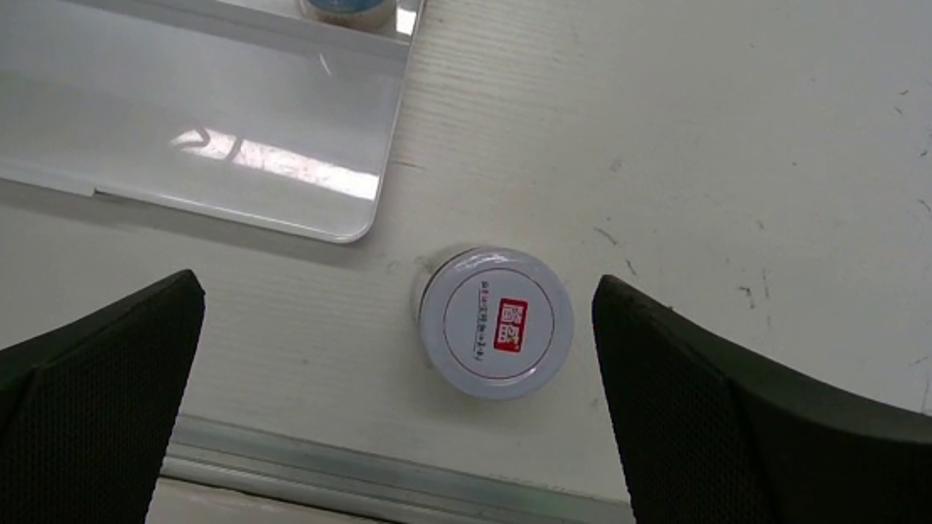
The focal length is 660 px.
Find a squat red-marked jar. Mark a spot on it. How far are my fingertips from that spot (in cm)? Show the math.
Where the fingertips would meet: pixel (395, 290), depth ≈ 14.9 cm
Squat red-marked jar: pixel (499, 320), depth ≈ 26.4 cm
Ahead = object depth - fingertip depth = 26.4 - 14.9 = 11.5 cm
Right of the fingertips ≈ 3.7 cm
Down from the fingertips ≈ 2.5 cm
Total distance = √(ahead² + right² + down²) = √(11.5² + 3.7² + 2.5²) = 12.3 cm
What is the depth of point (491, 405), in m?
0.358
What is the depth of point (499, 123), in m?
0.361
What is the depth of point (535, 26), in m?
0.363
